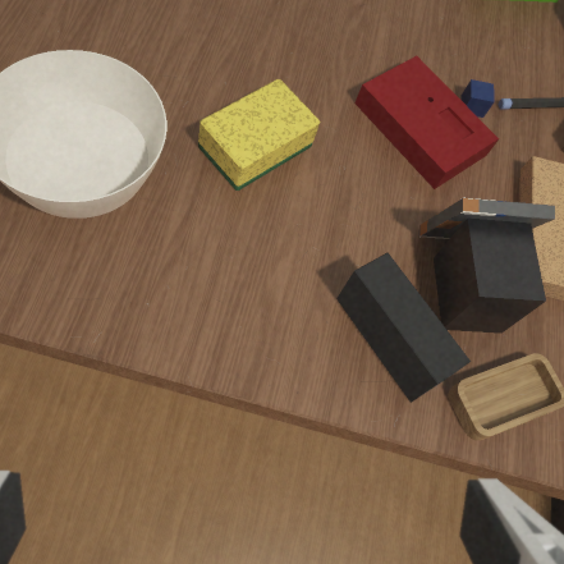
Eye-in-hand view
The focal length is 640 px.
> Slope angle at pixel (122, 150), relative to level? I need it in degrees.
0
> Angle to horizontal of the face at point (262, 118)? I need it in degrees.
0
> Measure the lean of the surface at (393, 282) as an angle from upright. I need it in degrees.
90
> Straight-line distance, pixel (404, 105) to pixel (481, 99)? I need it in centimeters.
8
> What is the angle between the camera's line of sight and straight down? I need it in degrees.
28
